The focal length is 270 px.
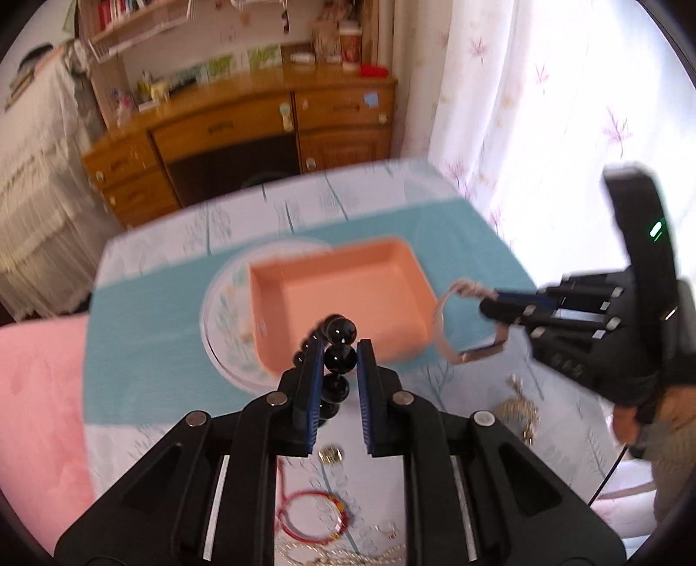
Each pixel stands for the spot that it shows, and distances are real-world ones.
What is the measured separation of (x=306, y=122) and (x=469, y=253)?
706mm

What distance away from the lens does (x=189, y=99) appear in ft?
2.382

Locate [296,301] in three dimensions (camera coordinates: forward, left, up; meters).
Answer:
(0.306, 0.051, -0.032)

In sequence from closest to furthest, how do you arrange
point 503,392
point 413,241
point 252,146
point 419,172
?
1. point 503,392
2. point 413,241
3. point 419,172
4. point 252,146

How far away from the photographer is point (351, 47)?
73.7 centimetres

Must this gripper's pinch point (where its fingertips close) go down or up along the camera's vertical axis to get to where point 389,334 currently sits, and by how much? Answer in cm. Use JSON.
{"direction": "down", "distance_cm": 3.0}

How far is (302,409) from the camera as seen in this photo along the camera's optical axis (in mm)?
70

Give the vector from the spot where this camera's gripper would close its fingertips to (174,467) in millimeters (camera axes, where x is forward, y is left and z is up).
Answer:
(-86, 43, -15)

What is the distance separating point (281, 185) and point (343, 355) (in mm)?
393

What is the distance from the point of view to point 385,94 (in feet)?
2.445

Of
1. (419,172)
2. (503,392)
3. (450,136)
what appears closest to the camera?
(503,392)

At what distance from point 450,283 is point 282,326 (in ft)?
0.693

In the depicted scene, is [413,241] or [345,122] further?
[345,122]

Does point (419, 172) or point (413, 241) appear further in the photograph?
point (419, 172)

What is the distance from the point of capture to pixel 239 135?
76.1cm

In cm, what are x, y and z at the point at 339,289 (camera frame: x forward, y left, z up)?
(31.5, 0.2, -1.9)

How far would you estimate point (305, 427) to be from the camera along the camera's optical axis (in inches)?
2.58

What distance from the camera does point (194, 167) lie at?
0.807m

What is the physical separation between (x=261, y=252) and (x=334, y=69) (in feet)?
2.990

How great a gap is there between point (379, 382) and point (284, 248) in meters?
0.296

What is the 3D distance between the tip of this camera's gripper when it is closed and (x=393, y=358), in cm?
14.1

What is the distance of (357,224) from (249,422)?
34.5 cm

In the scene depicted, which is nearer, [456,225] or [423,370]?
[423,370]

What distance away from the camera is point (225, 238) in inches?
14.64

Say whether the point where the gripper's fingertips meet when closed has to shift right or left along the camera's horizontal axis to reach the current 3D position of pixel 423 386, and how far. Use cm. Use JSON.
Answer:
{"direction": "right", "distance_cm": 8.5}

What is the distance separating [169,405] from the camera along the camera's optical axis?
228 millimetres

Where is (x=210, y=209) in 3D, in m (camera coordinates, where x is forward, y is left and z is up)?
(0.413, 0.225, 0.110)
